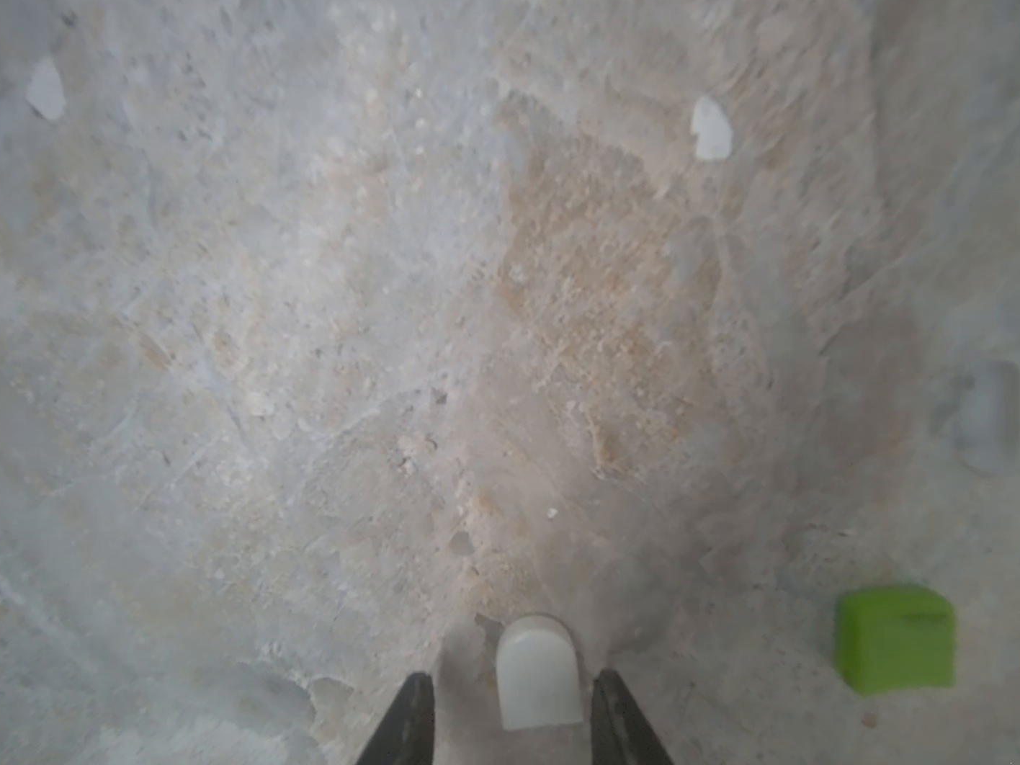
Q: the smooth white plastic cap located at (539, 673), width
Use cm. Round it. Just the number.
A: 2
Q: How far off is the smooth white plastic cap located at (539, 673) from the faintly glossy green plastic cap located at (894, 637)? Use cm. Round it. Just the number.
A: 7
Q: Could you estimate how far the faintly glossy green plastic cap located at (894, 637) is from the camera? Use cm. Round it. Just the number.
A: 9
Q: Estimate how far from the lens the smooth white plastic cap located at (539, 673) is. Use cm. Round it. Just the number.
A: 10
